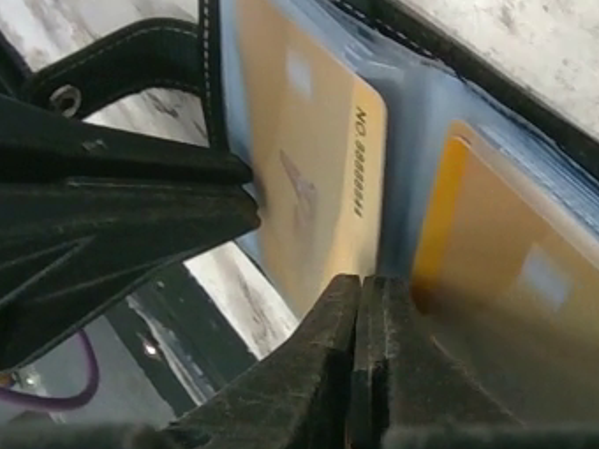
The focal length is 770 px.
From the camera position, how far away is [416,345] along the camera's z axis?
4.05 inches

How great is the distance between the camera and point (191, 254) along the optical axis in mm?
194

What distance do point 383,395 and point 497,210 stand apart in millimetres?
45

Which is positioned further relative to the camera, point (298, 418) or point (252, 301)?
point (252, 301)

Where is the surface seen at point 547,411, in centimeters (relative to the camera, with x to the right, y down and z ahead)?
(4.2, 3.2, 12.7)

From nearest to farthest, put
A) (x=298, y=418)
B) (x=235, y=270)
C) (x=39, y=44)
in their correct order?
(x=298, y=418) → (x=235, y=270) → (x=39, y=44)

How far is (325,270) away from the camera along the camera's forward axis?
17.6 centimetres

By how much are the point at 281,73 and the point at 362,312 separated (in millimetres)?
58

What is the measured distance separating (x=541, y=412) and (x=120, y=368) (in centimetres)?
35.1

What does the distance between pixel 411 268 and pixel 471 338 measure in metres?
0.019

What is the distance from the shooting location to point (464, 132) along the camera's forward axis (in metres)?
0.121

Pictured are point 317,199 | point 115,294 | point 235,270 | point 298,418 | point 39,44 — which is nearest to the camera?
point 298,418

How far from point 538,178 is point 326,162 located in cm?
5.4

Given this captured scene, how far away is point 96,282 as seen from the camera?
0.648 ft

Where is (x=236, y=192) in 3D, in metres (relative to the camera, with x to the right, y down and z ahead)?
(-0.014, -0.008, 0.185)

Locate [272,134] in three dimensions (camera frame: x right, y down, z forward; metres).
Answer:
(-0.006, -0.020, 0.172)

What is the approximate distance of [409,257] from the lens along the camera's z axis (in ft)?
0.484

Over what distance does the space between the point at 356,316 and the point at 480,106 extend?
0.126 feet

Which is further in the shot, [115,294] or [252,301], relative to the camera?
[252,301]

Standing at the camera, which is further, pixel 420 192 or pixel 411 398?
pixel 420 192

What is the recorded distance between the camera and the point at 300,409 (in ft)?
0.275

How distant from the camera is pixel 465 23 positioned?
11.8 cm

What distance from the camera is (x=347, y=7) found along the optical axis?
0.439 ft
